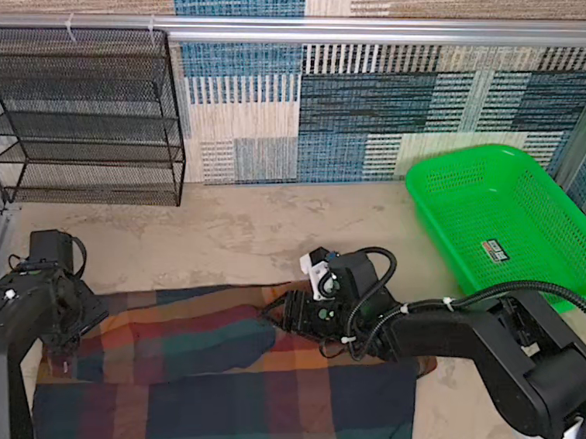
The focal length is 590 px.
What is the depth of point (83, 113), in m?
1.129
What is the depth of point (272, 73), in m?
1.077
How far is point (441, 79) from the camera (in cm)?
109.7
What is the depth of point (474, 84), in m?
1.107
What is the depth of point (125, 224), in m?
1.183
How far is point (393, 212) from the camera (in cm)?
119.9
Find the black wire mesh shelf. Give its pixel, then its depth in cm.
(59, 114), 112.8 cm
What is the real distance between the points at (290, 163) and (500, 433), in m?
0.646
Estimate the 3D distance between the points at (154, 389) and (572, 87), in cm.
93.9
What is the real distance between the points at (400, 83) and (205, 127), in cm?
38.4
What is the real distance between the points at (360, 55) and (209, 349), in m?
0.581
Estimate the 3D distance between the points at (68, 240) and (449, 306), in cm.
51.8
